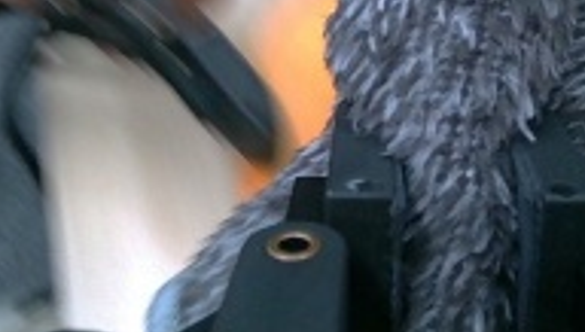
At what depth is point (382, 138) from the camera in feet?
0.27

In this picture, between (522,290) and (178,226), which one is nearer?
(522,290)

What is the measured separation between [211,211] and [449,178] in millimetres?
206

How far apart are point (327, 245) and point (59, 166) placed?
0.867 feet

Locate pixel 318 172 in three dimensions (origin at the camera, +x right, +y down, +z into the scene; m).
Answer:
(0.004, 0.001, 0.093)

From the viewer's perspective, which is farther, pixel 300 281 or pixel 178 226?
pixel 178 226

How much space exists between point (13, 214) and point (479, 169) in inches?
50.39

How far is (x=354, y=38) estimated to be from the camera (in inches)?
3.34

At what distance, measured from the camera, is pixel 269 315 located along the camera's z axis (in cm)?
6.2

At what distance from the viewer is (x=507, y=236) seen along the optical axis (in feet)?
0.26

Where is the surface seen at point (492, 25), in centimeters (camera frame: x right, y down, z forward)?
(2.5, -1.7, 7.9)

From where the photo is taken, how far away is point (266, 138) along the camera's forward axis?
0.490 feet

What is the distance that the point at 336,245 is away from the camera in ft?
0.23

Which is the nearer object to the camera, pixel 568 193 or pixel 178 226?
pixel 568 193

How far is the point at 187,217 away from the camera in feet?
0.91

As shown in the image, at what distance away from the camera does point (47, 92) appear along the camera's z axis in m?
0.35

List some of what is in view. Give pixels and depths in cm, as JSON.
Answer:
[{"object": "fabric", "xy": [516, 1], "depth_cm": 7.9}]

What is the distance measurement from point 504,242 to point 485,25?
27mm
